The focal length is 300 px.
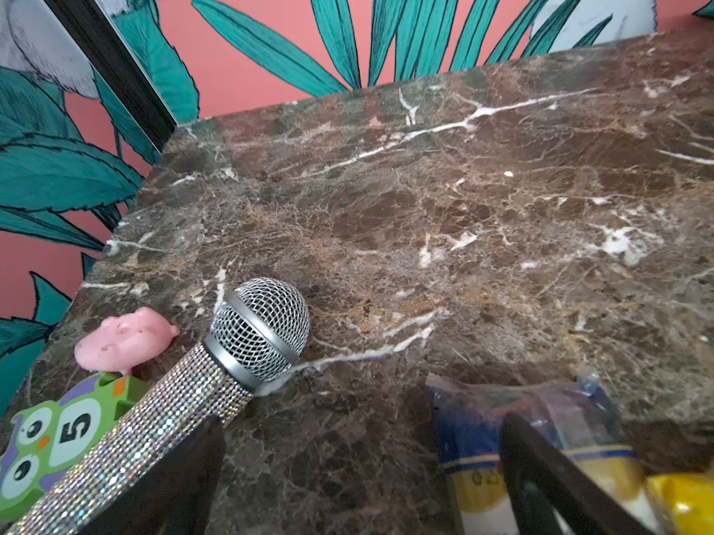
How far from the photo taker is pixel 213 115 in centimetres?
41.2

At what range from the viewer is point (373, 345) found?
0.177 metres

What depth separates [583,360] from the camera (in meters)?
0.152

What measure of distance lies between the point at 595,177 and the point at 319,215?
20.7cm

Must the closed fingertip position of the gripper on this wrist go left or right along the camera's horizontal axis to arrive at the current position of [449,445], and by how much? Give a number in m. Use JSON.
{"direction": "right", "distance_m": 0.038}

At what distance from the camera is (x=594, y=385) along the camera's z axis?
0.130m

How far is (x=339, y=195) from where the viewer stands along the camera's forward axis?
254mm

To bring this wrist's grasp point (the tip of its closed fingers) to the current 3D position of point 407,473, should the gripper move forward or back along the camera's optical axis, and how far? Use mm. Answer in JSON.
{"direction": "forward", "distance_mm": 46}

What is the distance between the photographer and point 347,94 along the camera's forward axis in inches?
13.58

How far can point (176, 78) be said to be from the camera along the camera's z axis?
37.6 cm

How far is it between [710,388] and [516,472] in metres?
0.124

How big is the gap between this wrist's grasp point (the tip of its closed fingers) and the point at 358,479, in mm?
66

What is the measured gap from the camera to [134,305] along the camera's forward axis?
229 mm

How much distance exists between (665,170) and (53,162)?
51.9cm

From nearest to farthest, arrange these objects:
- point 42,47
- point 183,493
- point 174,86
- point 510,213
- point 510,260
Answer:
1. point 183,493
2. point 510,260
3. point 510,213
4. point 42,47
5. point 174,86

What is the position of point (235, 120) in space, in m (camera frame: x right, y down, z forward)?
(-0.146, -0.166, 0.358)

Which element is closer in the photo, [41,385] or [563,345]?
[563,345]

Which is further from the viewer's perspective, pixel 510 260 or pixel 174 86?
pixel 174 86

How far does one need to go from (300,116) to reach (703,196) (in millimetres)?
343

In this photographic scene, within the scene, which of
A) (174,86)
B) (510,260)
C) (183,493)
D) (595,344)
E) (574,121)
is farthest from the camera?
(174,86)

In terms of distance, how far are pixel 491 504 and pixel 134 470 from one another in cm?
14.1

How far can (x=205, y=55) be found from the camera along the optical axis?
35.6 cm

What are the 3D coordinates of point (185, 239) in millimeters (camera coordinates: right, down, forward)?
(-147, -23, 258)

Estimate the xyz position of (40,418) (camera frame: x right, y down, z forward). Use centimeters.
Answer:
(-17.6, 7.9, 17.1)

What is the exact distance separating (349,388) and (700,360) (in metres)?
0.171

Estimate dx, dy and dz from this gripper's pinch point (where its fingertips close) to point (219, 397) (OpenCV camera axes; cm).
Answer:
(-6.3, 0.8, 4.5)

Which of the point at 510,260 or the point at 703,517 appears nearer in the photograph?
the point at 703,517
